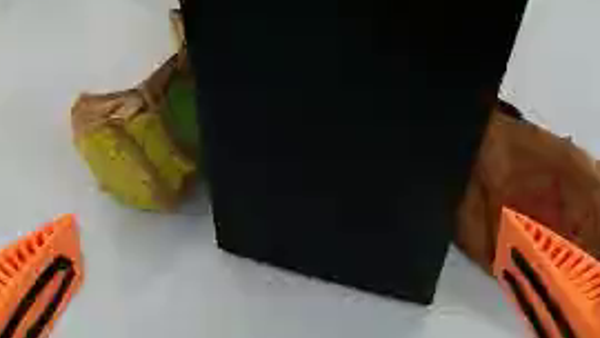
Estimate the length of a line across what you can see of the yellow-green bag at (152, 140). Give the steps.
Actual span ≈ 29.4 cm
Edge pixels: (125, 89), (182, 197)
Apparent span = √((182 - 125)² + (197 - 89)²) = 122 px
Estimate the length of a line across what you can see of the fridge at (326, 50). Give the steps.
Actual span ≈ 45.1 cm
Edge pixels: (188, 44), (508, 59)
Apparent span = √((508 - 188)² + (59 - 44)²) = 320 px
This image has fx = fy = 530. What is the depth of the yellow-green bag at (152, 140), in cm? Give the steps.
Depth = focal length · actual span / apparent span = 530 · 29.4 / 122 = 127.7 cm
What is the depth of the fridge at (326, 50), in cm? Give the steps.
Depth = focal length · actual span / apparent span = 530 · 45.1 / 320 = 74.7 cm
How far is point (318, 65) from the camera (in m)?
0.754
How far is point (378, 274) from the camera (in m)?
1.018
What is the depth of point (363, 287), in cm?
106.4
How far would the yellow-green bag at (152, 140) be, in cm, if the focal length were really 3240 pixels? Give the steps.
Depth = focal length · actual span / apparent span = 3240 · 29.4 / 122 = 780.8 cm
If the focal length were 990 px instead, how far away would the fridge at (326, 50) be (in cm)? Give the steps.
Depth = focal length · actual span / apparent span = 990 · 45.1 / 320 = 139.5 cm
